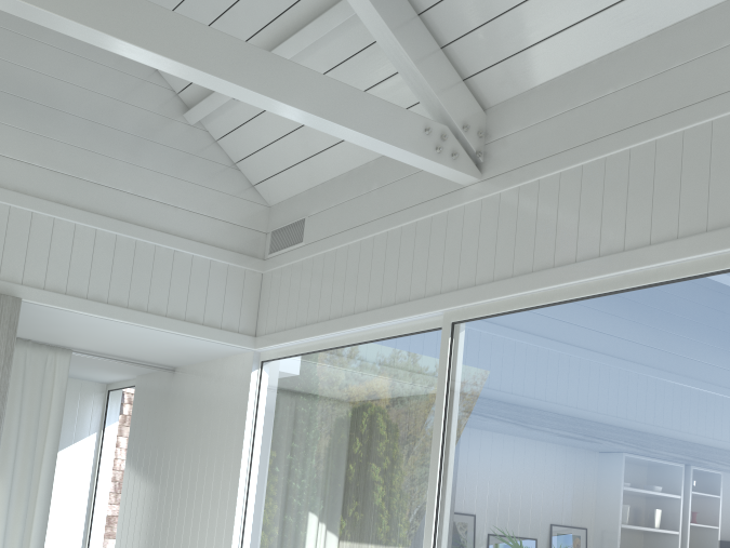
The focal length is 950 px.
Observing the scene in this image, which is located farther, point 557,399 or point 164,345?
point 164,345

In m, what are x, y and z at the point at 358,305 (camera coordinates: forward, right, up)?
(5.76, -0.04, -0.19)

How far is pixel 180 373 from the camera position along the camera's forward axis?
303 inches

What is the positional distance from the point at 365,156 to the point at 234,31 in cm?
106

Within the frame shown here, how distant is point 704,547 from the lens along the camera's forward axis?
3477 millimetres

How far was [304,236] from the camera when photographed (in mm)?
6479

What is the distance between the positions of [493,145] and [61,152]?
2.81 metres

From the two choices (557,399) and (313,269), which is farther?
(313,269)

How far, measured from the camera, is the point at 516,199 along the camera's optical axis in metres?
4.81

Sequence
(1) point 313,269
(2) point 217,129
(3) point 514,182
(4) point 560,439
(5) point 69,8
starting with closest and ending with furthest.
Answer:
(5) point 69,8 → (4) point 560,439 → (3) point 514,182 → (1) point 313,269 → (2) point 217,129

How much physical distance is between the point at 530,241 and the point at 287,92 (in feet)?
4.38

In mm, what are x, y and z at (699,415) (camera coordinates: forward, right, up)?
(3653, 1294, -546)

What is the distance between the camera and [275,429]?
20.9ft

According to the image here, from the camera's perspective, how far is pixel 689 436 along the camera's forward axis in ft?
12.0

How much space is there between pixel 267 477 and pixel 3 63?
3.07 meters

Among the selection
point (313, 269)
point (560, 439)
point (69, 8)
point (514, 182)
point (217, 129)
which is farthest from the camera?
point (217, 129)

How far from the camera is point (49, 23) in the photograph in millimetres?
3939

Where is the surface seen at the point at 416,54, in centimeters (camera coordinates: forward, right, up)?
(494, 26, 108)

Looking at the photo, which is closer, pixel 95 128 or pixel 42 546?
pixel 95 128

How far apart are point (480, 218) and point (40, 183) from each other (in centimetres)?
283

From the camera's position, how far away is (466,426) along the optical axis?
4740mm

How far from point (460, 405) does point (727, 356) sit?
154cm

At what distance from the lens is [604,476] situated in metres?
3.95
